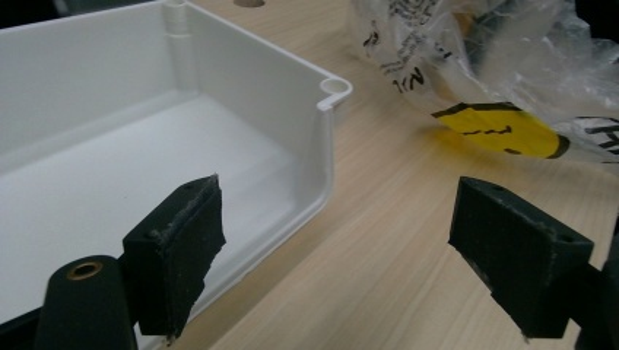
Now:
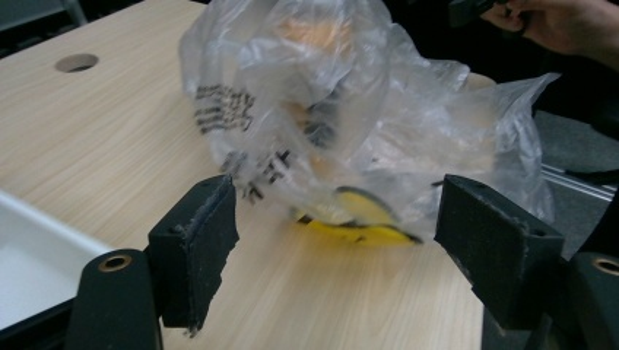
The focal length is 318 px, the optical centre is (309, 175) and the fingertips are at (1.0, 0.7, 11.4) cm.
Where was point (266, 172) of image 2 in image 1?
[433, 61]
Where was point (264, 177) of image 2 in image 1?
[431, 64]
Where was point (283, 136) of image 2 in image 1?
[449, 40]
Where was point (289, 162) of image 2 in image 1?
[455, 57]
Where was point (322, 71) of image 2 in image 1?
out of view
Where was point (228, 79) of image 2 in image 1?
out of view
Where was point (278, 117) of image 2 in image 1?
[449, 22]
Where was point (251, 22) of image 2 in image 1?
out of view
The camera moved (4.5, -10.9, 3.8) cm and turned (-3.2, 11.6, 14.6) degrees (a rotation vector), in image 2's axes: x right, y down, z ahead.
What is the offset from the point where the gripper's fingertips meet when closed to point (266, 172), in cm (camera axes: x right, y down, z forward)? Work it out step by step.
Same point in image 1: (433, 61)
Lens distortion: small
With the camera's turn undone = (433, 61) rotated by (3.2, -11.6, -14.6) degrees = (333, 27)
Shift in y = 27 - 172 = -145 px
Pixels from centre = 27 - 175 = -148 px
Depth = (focal length * move down - pixels from centre * move ahead) / shift = (318 * (-10.9) - (-148) * 3.8) / (-145) = (-3466.2 - (-562.4)) / (-145) = -2903.8 / (-145) = 20.0 cm
Right of the camera = (x - centre x) * depth / focal length = (266 - 309) * 20.0 / 318 = -2.7 cm
Down from the camera = (y - centre y) * depth / focal length = (172 - 175) * 20.0 / 318 = -0.2 cm
From the fingertips = (right, down, depth) - fingertips = (-2.7, -0.2, 20.0) - (1.0, 0.7, 11.4) = (-3.7, -0.9, 8.6) cm
Between the fingers? no
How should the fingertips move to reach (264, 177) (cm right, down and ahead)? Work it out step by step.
Same point in image 1: (431, 64)
Lens distortion: small
With the camera's turn undone = (431, 64) rotated by (3.2, -11.6, -14.6) degrees = (331, 31)
Shift in y = 31 - 177 = -146 px
Pixels from centre = 31 - 175 = -144 px
Depth = (focal length * move down - pixels from centre * move ahead) / shift = (318 * (-10.9) - (-144) * 3.8) / (-146) = (-3466.2 - (-547.2)) / (-146) = -2919 / (-146) = 20.0 cm
Right of the camera = (x - centre x) * depth / focal length = (264 - 309) * 20.0 / 318 = -2.8 cm
Down from the camera = (y - centre y) * depth / focal length = (177 - 175) * 20.0 / 318 = 0.1 cm
From the fingertips = (right, down, depth) - fingertips = (-2.8, 0.1, 20.0) - (1.0, 0.7, 11.4) = (-3.8, -0.6, 8.6) cm
Between the fingers? no
